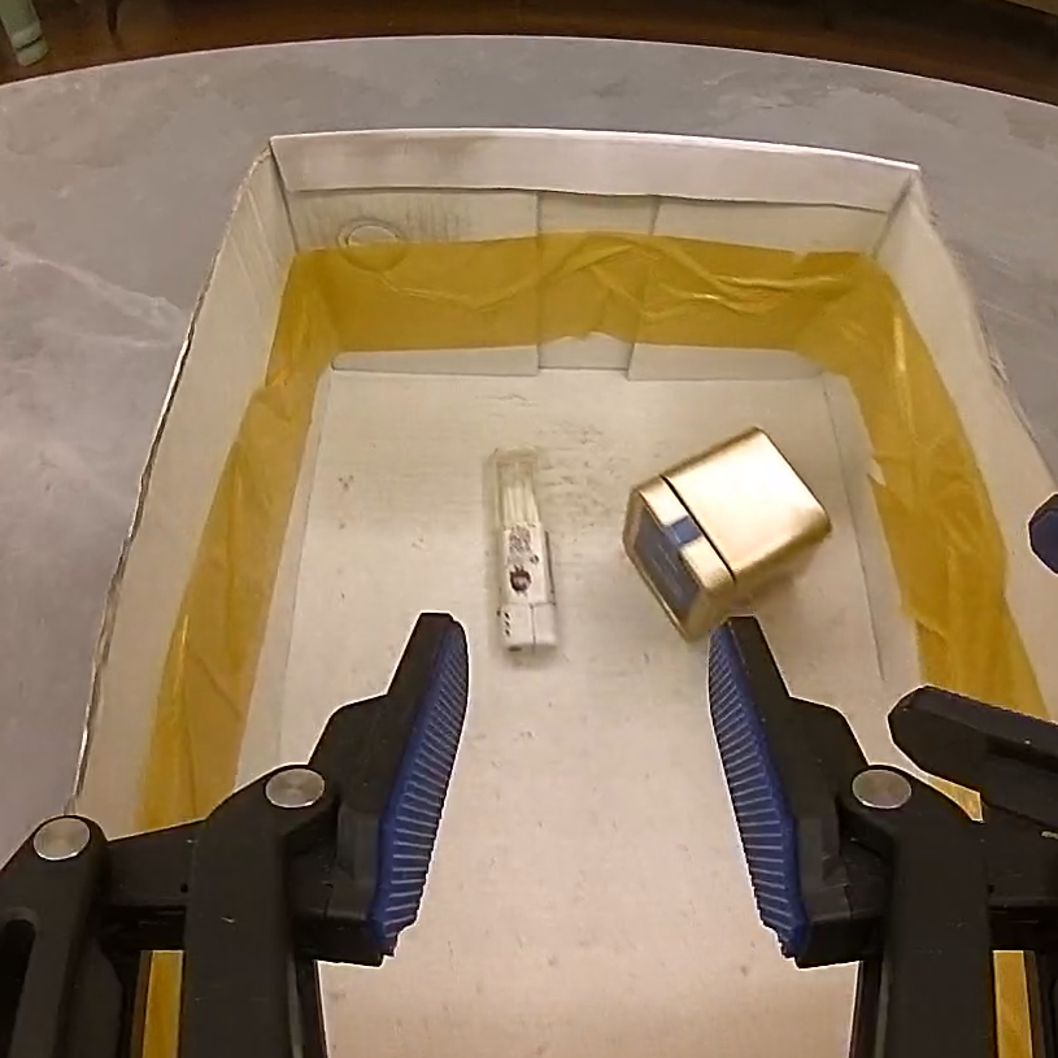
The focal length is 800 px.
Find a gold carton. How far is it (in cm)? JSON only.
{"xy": [712, 531], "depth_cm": 25.1}
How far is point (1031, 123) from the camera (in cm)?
51.1
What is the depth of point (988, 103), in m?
0.518
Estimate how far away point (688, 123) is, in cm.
45.7
